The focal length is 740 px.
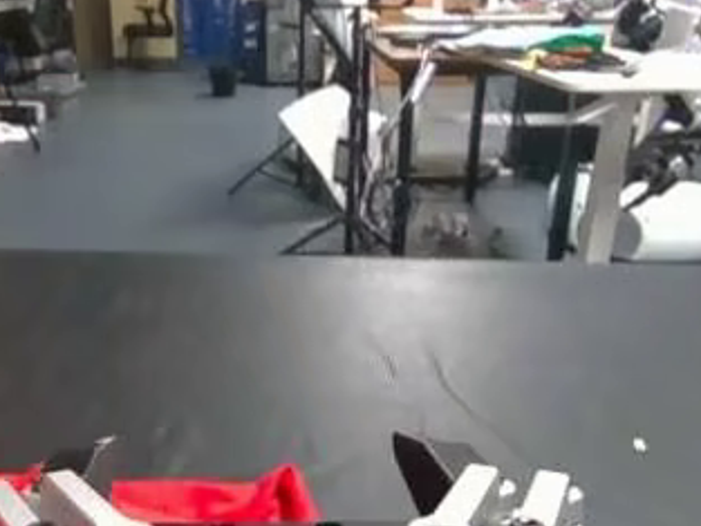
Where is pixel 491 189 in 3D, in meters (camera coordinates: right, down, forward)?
(0.621, -0.335, 3.533)

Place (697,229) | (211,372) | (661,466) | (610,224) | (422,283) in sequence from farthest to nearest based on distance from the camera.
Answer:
(697,229), (610,224), (422,283), (211,372), (661,466)

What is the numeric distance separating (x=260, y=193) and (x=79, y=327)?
2.929 metres

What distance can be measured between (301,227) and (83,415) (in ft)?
8.503

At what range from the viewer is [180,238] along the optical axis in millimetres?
2835

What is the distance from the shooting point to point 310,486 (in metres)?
0.355

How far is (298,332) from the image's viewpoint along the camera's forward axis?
1.640 ft

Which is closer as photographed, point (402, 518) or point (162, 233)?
point (402, 518)

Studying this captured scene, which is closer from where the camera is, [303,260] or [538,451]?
[538,451]

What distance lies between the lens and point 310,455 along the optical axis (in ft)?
1.237

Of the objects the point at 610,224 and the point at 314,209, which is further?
the point at 314,209

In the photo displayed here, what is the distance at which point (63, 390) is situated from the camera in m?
0.415

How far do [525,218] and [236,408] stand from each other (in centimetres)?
285.5

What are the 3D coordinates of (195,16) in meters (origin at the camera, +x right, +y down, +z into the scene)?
(-1.449, -2.297, 6.803)

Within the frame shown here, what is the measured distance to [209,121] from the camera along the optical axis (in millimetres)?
4735

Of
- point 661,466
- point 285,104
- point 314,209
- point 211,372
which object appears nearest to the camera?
point 661,466

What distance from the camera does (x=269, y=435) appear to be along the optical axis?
0.390 meters

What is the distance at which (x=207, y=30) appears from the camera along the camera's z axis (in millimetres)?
6861

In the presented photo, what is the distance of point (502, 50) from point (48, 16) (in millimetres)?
4985

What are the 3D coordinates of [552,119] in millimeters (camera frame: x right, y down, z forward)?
(944, -688, 3781)

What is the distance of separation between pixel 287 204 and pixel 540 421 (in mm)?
2844

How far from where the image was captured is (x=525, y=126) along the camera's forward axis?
3.759 meters

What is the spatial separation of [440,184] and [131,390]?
10.299 ft
